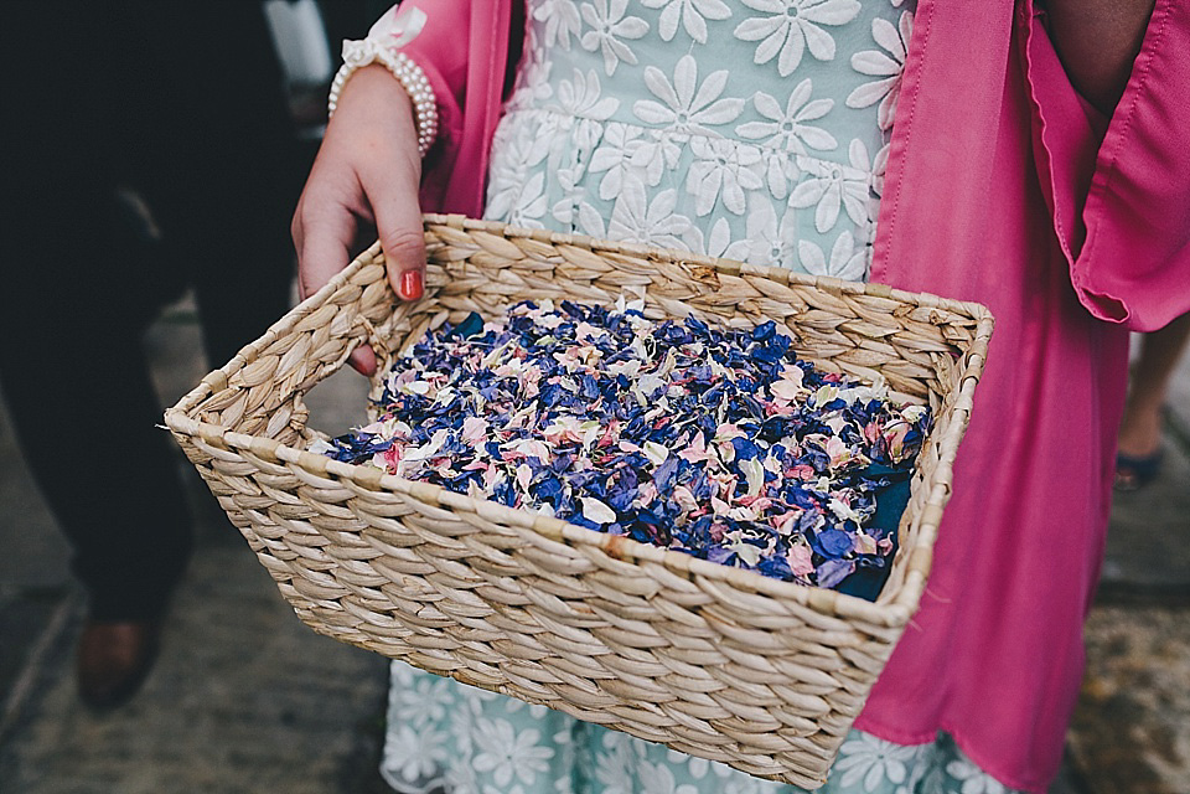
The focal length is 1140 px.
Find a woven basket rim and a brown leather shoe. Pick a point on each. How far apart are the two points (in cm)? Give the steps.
Woven basket rim: pixel (586, 536), depth ≈ 53.7 cm
Brown leather shoe: pixel (114, 660), depth ≈ 122.6 cm
Gap in the image plane ≈ 55.9 cm
Depth gap = 122.6 - 53.7 = 68.9 cm
Total distance = sqrt(gap in the image plane^2 + depth gap^2) = sqrt(55.9^2 + 68.9^2) = 88.7 cm
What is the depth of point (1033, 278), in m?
0.74
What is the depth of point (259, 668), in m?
1.26
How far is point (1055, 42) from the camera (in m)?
0.68
